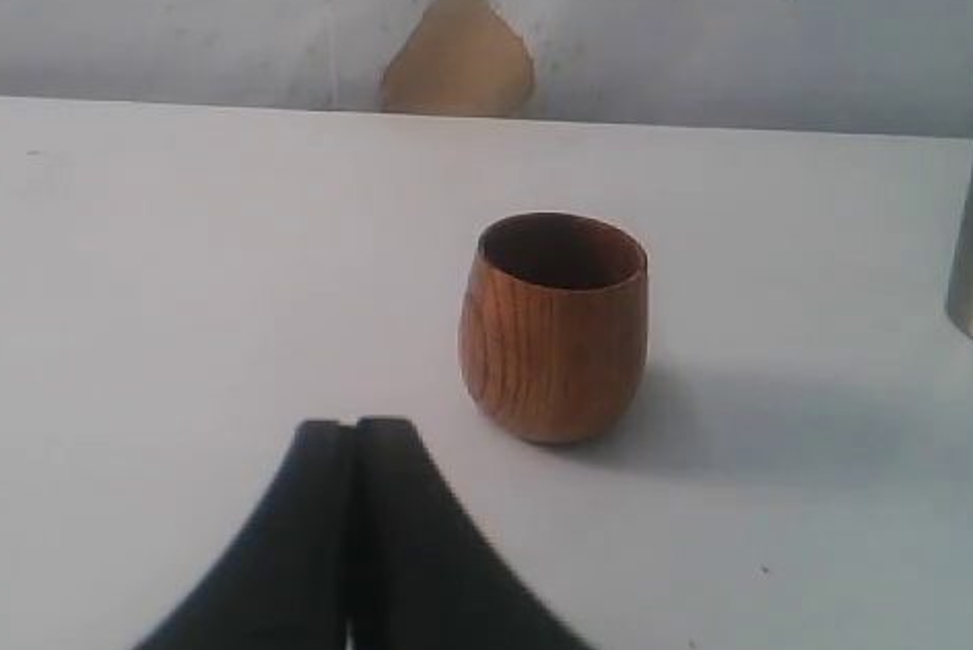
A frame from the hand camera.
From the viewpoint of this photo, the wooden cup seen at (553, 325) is 0.38 meters away.
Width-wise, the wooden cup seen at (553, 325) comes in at 0.07 meters.
